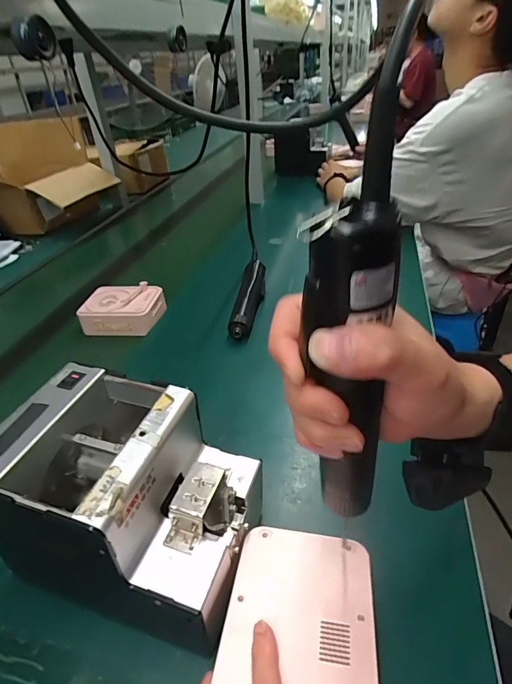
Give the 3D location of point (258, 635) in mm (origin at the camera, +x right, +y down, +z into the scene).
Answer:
(1, 185, 257)

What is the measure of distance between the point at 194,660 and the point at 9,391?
0.529 meters

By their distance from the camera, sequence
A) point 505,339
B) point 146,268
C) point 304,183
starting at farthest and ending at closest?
point 505,339, point 304,183, point 146,268

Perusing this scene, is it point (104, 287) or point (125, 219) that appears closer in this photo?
point (104, 287)

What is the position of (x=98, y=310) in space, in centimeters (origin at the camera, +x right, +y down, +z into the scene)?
(-26.3, -5.2, 67.5)

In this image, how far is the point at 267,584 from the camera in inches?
11.63

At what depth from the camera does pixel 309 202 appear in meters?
1.269

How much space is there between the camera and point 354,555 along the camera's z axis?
1.027 feet

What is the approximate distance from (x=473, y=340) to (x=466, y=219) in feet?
1.356

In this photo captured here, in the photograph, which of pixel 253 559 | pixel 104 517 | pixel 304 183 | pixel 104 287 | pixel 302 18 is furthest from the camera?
pixel 302 18

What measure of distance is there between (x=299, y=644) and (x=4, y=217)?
3.840 feet

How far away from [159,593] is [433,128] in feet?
2.919

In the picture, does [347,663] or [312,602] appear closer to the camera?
[347,663]

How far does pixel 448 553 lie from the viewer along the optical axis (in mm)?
337

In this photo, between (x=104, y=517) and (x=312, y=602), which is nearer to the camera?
(x=104, y=517)

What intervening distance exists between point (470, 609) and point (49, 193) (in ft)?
3.724

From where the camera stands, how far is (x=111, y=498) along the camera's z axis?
0.248 metres

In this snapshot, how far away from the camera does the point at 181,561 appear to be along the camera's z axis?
28.2 cm

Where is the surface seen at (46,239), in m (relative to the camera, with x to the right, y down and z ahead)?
(-0.556, -0.271, 1.077)

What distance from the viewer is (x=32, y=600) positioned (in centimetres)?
33.6

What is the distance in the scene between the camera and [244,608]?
28.2 centimetres

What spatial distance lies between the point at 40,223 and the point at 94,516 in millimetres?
1073

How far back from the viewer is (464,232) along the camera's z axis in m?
0.949
